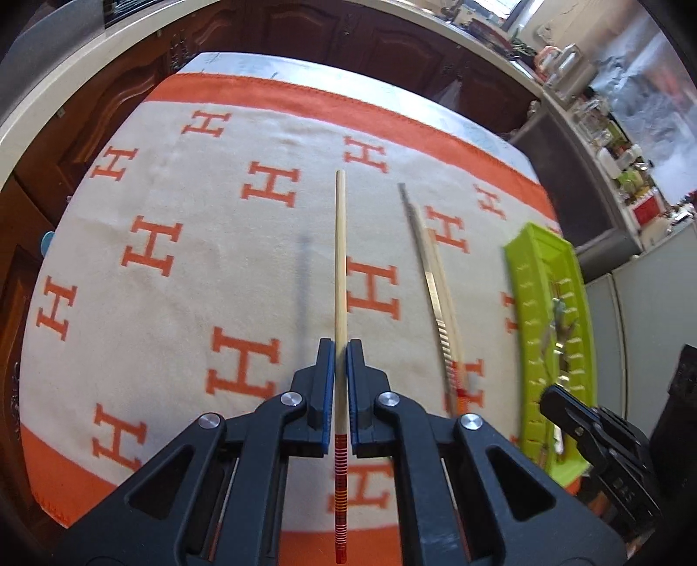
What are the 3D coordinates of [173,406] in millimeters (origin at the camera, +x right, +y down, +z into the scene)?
(-109, 86, 132)

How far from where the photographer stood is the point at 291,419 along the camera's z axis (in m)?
0.071

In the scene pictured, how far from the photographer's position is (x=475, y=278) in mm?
242

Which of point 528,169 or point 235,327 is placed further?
point 528,169

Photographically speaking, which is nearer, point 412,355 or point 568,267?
point 412,355

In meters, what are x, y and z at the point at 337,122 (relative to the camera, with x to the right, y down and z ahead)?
(-0.004, -0.174, 0.275)

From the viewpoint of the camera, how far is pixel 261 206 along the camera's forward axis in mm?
205

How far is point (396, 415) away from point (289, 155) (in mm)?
234

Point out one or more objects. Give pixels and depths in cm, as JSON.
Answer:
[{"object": "pale wooden chopstick", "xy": [340, 270], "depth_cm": 13.9}, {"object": "blanket", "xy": [174, 305], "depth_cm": 15.7}]

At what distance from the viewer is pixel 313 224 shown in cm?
21.2

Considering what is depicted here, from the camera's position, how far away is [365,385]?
0.088 meters

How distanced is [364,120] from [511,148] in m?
0.356

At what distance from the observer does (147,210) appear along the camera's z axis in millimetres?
174

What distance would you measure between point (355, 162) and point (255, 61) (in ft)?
0.882

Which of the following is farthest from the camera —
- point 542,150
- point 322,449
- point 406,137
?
point 542,150

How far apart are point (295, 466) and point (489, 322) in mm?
210

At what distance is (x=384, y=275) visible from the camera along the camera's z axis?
212 mm

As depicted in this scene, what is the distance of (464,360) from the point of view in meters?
0.204
